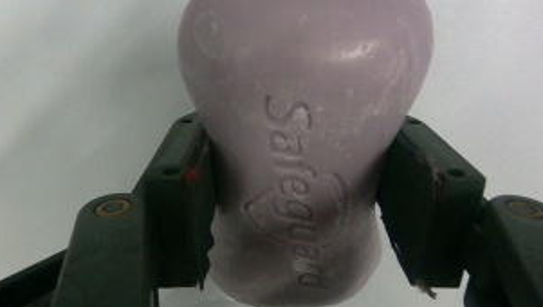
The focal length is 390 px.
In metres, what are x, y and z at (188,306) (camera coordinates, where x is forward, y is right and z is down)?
(0.150, -0.031, 0.057)

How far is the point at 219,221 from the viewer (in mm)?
96

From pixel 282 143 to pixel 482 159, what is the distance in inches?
3.99

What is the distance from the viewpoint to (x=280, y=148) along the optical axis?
77 millimetres

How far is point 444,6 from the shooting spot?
0.455 ft

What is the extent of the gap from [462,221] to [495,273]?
0.034 feet

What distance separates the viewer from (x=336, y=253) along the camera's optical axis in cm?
9.1

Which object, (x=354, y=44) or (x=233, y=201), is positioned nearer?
(x=354, y=44)

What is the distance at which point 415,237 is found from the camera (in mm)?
81

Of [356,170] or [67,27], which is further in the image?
[67,27]

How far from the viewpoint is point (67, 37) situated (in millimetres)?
139

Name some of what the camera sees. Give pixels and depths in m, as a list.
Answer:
- lilac Safeguard soap bar [302,121]: 0.074 m

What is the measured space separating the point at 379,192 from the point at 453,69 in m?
0.07

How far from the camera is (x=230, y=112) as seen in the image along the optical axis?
0.250ft

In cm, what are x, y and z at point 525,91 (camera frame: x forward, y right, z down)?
(14.2, 9.2, -2.3)

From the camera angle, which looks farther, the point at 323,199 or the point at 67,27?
the point at 67,27

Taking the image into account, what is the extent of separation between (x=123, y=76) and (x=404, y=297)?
133mm

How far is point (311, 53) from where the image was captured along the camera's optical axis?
0.07 metres
